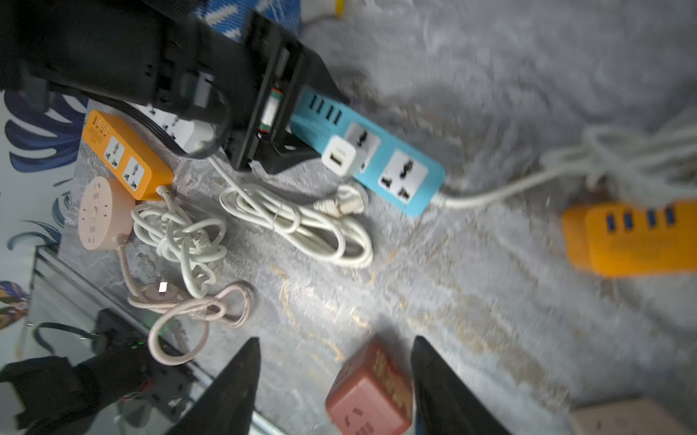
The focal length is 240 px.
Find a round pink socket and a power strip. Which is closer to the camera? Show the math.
Round pink socket: at (101, 215), depth ≈ 33.5 cm
Power strip: at (312, 124), depth ≈ 24.2 cm
Comparison: 24.2 < 33.5
Closer to the camera: power strip
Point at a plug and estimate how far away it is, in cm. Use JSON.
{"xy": [339, 156], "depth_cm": 20.6}
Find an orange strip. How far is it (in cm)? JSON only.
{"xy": [126, 159], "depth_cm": 33.0}
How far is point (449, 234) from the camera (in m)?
0.238
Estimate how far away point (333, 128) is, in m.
0.235
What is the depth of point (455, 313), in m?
0.236
